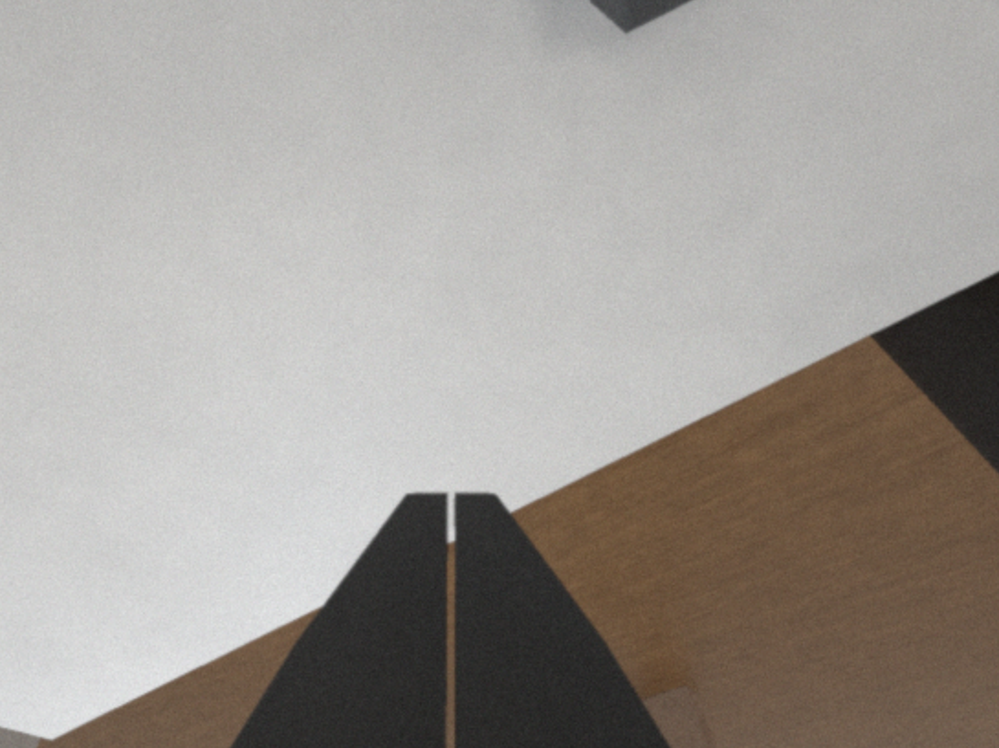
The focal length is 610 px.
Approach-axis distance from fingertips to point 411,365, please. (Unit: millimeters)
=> 84 mm
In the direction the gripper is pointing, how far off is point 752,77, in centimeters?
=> 8.7 cm
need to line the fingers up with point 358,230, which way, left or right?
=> left
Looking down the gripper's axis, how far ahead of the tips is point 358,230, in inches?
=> 3.3 in
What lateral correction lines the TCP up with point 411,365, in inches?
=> left: 0.5 in
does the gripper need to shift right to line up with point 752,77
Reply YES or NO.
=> YES
